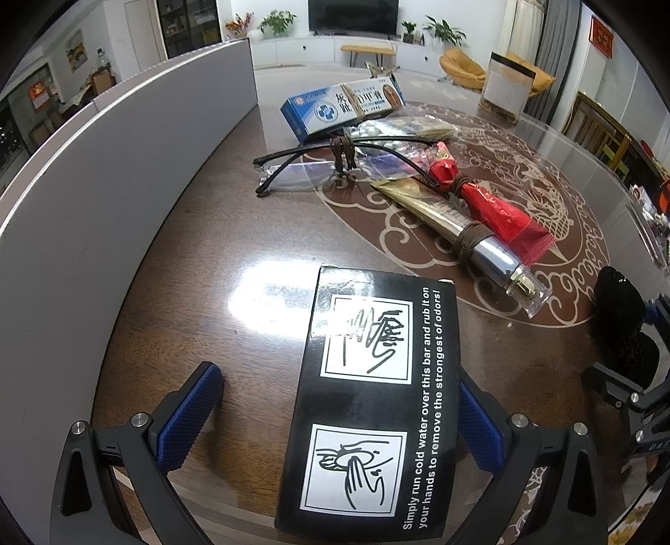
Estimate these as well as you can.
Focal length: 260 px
(1) How much distance separates the camera from the point at (351, 261)? Round it. Reply in plain English.
Solution: Roughly 14 cm.
(2) At which pixel can you see a black box, and how far away, in cm? Write 'null' for anything that's not in the picture.
Solution: (377, 403), 8 cm
